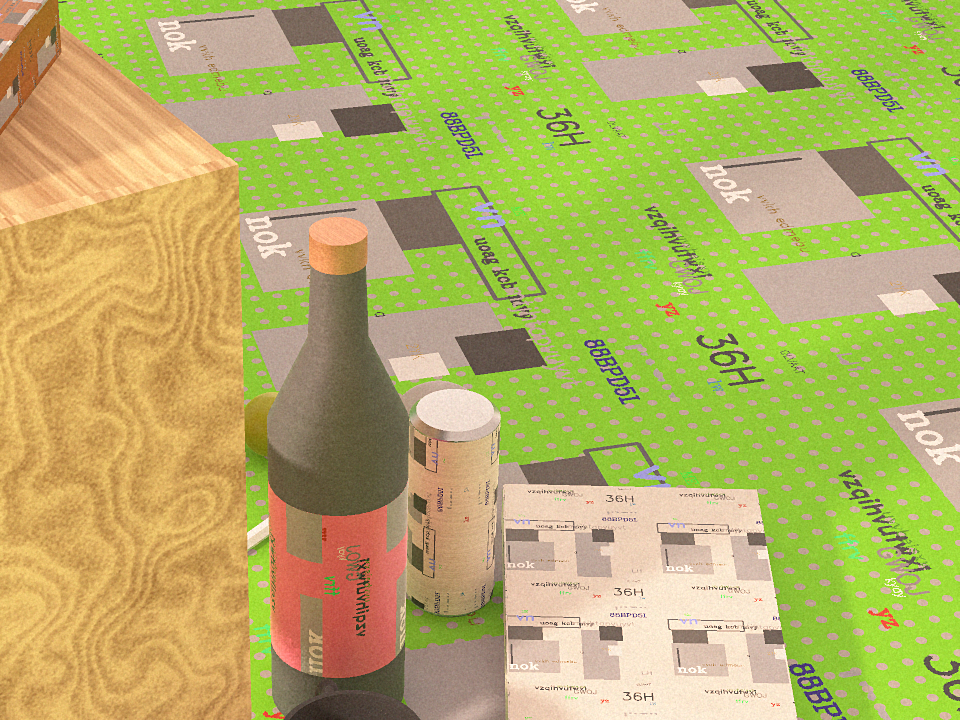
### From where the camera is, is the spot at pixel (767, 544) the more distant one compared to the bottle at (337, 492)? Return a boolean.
true

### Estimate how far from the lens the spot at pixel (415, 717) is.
1.26 m

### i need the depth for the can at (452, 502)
1.40 m

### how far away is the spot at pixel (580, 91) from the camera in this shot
2.07 m

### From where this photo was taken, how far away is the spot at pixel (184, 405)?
1.14 m

